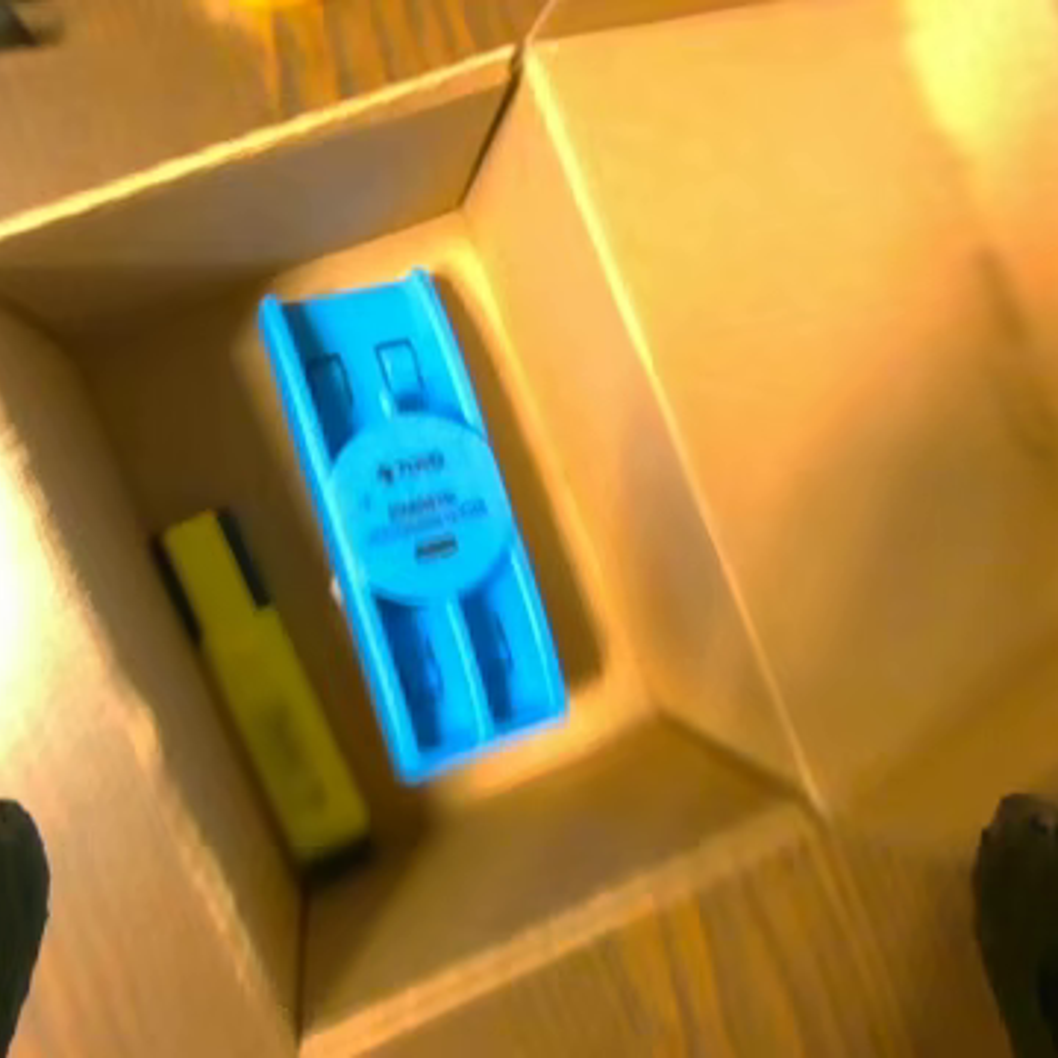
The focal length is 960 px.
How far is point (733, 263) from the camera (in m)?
0.236
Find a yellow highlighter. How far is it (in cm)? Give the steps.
Location: (271, 703)
Opposite edges: (191, 518), (340, 857)
Span in pixels = sqrt((340 - 191)^2 + (857 - 518)^2) = 370 px
True span: about 11.2 cm
Distance from the camera = focal length * true span / span in pixels = 960 * 11.2 / 370 = 29.1 cm
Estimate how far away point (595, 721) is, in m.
0.323
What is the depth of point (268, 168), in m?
0.217
